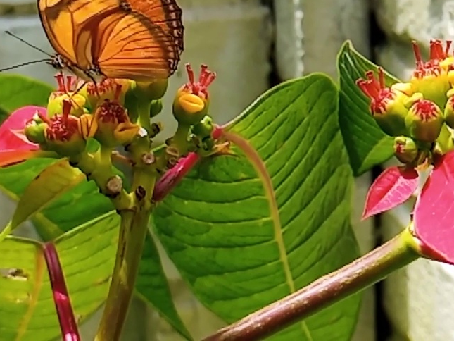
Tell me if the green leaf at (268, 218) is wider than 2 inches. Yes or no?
yes

